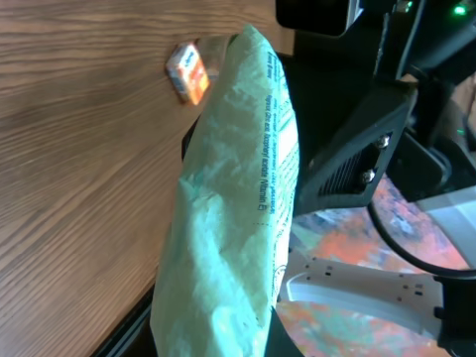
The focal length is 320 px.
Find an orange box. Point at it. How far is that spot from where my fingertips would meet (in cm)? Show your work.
Where the fingertips would meet: at (201, 293), depth ≈ 9.5 cm
Orange box: at (184, 65), depth ≈ 43.9 cm
Forward = object depth − fingertip depth = 43.9 − 9.5 = 34.4 cm
Right of the fingertips ≈ -2.6 cm
Down from the fingertips ≈ -18.9 cm
Straight-line distance = √(forward² + right² + down²) = √(34.4² + (-2.6)² + (-18.9)²) = 39.3 cm
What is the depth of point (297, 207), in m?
0.145
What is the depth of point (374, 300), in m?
0.396
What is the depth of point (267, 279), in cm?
6.9
